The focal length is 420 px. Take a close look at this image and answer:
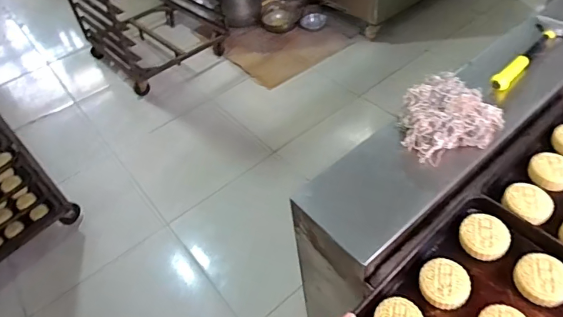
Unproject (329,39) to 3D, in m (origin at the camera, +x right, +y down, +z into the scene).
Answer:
(0.304, -0.768, 2.601)

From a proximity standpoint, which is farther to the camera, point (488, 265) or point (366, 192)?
point (366, 192)

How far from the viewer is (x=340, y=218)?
2.264 feet

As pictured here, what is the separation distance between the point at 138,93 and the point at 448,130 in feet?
6.907

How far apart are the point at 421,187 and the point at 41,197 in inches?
59.08

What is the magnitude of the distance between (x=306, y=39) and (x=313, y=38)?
5.1 centimetres

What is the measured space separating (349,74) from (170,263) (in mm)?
1393

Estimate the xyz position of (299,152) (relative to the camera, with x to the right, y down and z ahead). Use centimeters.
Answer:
(9.1, -3.6, 207.4)

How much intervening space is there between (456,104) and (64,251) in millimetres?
1653

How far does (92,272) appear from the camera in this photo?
1.694 metres

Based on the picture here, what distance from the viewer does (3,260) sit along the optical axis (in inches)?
64.32

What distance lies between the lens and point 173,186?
6.463ft

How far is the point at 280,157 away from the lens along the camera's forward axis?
2.067 meters

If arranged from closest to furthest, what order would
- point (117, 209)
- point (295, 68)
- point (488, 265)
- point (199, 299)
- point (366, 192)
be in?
point (488, 265) → point (366, 192) → point (199, 299) → point (117, 209) → point (295, 68)

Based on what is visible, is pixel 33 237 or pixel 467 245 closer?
pixel 467 245

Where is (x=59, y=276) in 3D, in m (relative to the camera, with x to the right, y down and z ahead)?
(-0.887, 0.466, 1.694)

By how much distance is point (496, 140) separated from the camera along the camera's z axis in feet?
2.477

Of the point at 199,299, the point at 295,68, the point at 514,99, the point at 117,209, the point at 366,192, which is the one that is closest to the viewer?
the point at 366,192

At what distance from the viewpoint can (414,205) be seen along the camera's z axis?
691 millimetres

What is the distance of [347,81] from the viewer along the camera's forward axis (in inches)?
91.39

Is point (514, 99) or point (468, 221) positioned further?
point (514, 99)

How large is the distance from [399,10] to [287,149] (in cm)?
123.4

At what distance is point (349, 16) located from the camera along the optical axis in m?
2.638
